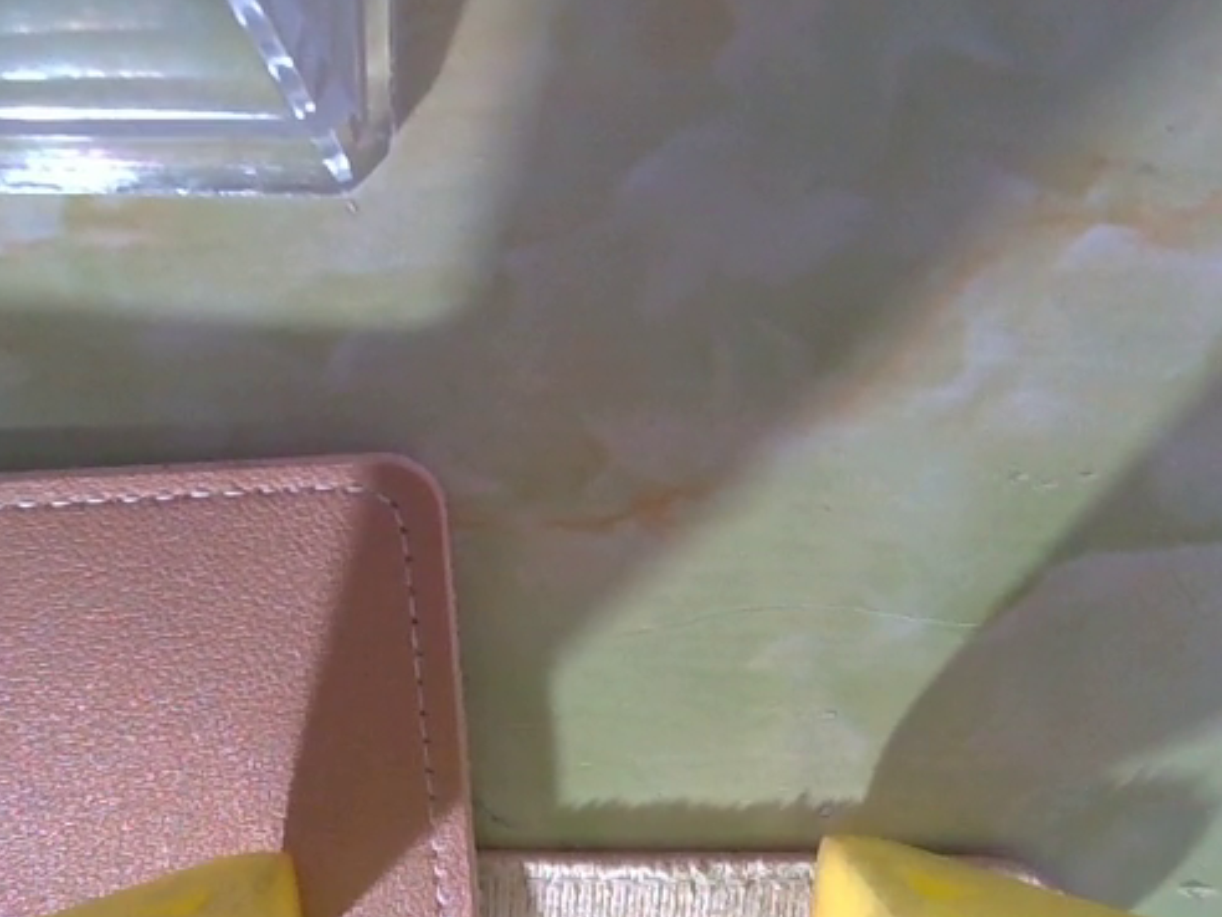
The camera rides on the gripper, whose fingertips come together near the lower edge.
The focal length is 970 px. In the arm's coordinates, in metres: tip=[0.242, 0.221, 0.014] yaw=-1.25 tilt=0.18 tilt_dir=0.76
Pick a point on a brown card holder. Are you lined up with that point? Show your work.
Brown card holder: pixel (93, 684)
Going straight down, the gripper lands at: (559, 863)
Offset right in the image ≈ -0.042 m
Offset up in the image ≈ 0.022 m
Image right, in the arm's axes = (cos(yaw), sin(yaw)) = (cos(-1.25), sin(-1.25)) = (0.315, -0.949)
Image up, in the arm's axes = (-sin(yaw), cos(yaw)) = (0.949, 0.315)
Move = offset right × image right + offset up × image up = -0.042 × (0.315, -0.949) + 0.022 × (0.949, 0.315) = (0.008, 0.047) m
New position = tip + move = (0.242, 0.221) + (0.008, 0.047) = (0.250, 0.268) m
Distance to move = √(0.008² + 0.047²) = 0.048 m
Lined up (within 0.02 m)? 0.048 ≥ 0.02, so no
